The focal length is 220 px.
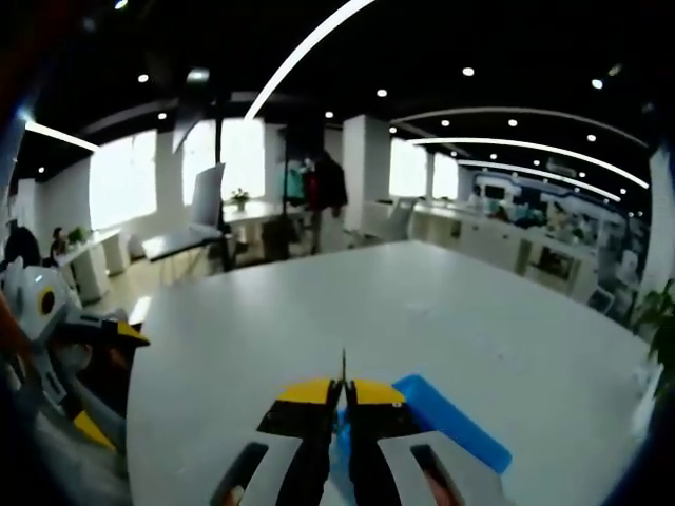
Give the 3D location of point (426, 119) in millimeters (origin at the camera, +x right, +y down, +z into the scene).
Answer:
(1671, -2897, 3404)

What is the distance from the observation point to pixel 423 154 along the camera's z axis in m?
4.661

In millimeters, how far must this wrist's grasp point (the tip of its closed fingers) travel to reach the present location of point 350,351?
240

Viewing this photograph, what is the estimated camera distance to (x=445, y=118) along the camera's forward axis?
3.115 metres

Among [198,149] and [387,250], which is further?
[198,149]

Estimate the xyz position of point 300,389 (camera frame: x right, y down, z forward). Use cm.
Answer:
(-1.7, 5.2, 8.6)

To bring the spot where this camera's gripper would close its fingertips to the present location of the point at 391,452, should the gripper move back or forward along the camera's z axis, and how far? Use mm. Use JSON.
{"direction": "back", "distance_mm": 80}

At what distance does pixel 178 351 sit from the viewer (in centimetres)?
30.7

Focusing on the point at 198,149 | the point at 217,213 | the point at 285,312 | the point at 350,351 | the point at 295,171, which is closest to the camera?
the point at 350,351

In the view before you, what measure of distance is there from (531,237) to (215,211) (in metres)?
2.674

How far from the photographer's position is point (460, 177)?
4885mm

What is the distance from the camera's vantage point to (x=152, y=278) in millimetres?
2388

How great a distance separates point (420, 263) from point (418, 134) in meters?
4.678

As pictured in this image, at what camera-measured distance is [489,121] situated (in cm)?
258.3

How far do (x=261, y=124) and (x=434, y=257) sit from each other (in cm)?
430.6

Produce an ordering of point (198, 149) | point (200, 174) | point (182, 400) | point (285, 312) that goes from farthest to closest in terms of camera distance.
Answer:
point (198, 149)
point (200, 174)
point (285, 312)
point (182, 400)

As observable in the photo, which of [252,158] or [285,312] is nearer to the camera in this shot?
[285,312]

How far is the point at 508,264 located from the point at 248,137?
4.596 meters

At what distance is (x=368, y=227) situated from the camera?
3.694m

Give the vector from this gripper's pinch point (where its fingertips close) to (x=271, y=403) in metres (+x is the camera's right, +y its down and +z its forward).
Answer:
(-0.094, 0.115, 0.122)

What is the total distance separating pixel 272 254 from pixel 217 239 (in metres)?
1.876

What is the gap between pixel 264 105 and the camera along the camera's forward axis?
123.13 inches

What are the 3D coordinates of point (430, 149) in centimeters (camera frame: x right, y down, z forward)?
(223.9, -296.7, 465.4)

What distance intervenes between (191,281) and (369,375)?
57.8cm

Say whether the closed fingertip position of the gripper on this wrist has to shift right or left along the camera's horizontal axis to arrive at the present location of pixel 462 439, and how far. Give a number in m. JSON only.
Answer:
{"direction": "right", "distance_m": 0.128}

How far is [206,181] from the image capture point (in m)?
0.701

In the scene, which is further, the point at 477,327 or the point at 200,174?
the point at 200,174
